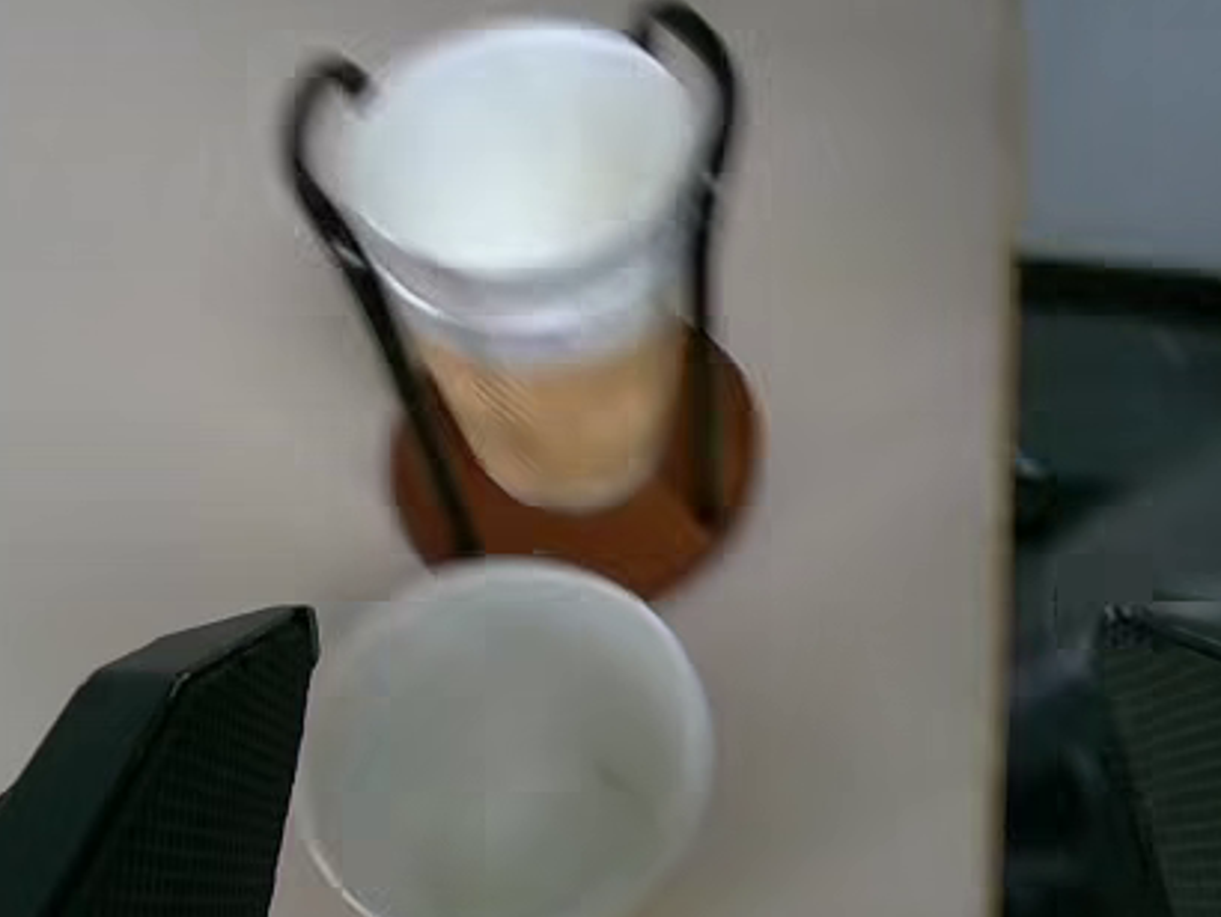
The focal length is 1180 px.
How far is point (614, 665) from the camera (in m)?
0.240
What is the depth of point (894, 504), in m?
0.320
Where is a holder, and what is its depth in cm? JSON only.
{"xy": [650, 540], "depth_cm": 31.3}
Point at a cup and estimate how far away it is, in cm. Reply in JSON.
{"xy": [516, 165], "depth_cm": 25.2}
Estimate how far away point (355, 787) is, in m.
0.232
